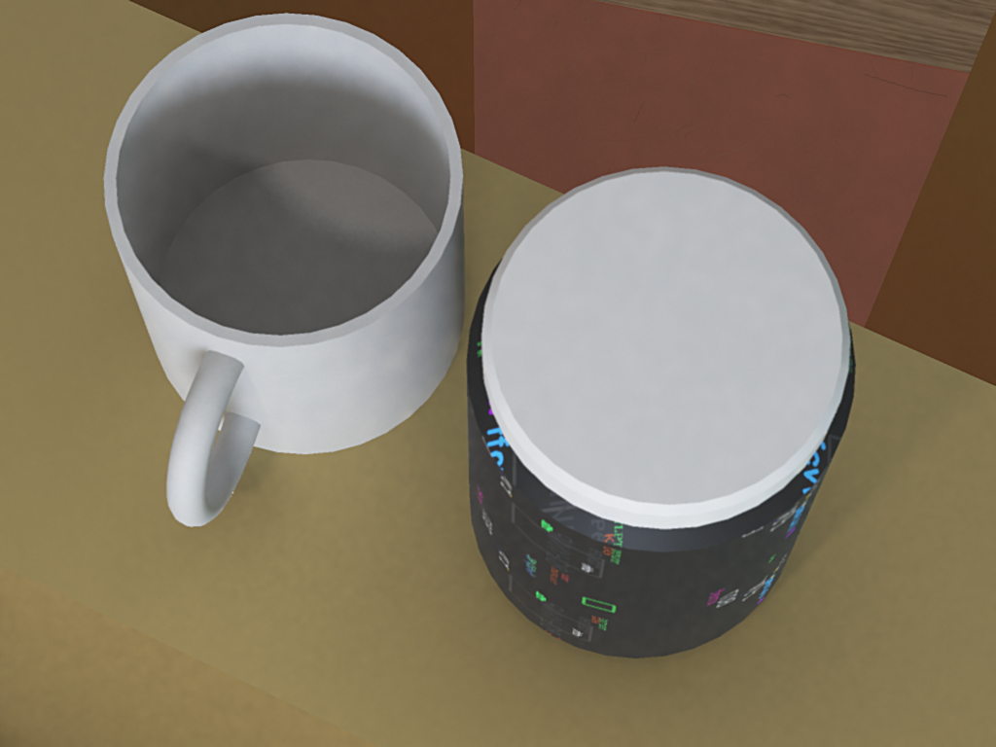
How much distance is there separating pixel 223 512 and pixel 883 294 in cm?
60.2

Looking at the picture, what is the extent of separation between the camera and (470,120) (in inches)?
53.55

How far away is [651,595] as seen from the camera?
648mm

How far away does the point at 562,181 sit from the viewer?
4.723 ft

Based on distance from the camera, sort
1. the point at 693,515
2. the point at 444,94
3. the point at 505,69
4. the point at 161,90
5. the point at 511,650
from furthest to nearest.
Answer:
the point at 505,69, the point at 444,94, the point at 511,650, the point at 161,90, the point at 693,515

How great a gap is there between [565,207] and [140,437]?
183mm

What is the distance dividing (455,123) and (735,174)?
174 mm

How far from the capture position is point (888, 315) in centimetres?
127.4

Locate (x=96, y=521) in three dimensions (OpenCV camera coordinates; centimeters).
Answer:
(-10.9, 4.0, 73.5)

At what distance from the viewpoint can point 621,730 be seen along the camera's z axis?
0.72m

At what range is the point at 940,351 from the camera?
3.894 feet

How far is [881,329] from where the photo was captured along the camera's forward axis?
129.5 cm

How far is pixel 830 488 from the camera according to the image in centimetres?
73.9

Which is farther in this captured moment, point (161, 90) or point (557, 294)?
point (161, 90)

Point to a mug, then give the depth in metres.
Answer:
(288, 236), 0.756 metres

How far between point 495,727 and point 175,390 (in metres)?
0.13

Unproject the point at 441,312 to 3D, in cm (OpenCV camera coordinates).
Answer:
(-1.5, -1.6, 69.6)

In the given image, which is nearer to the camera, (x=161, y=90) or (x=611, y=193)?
(x=611, y=193)
